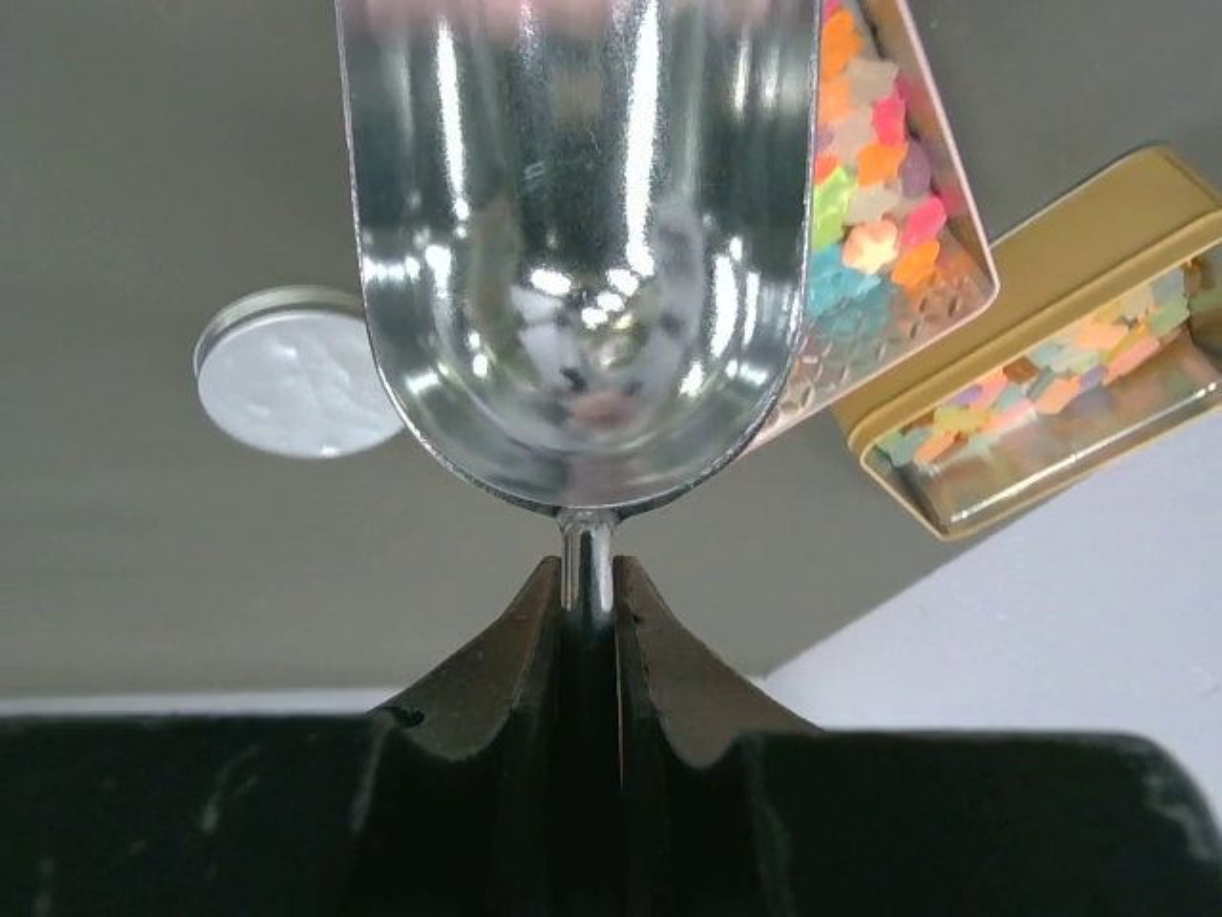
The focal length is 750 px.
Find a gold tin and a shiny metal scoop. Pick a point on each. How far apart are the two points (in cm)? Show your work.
Gold tin: at (1093, 354), depth: about 43.2 cm
Shiny metal scoop: at (583, 172), depth: about 9.7 cm
Difference across the image: about 28.6 cm
Depth difference = 43.2 - 9.7 = 33.5 cm
Distance = sqrt(difference across the image^2 + depth difference^2) = sqrt(28.6^2 + 33.5^2) = 44.0 cm
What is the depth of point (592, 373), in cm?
10.3
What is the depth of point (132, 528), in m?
0.356
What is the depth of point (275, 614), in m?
0.456
